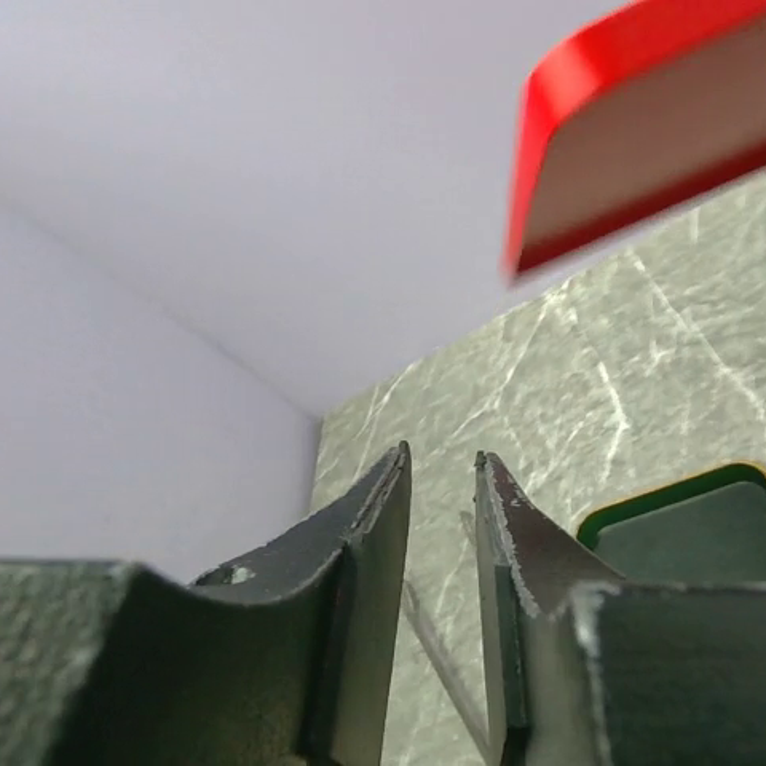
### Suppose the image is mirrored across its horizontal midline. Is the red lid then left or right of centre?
Right.

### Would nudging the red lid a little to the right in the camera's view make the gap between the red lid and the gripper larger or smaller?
Larger.

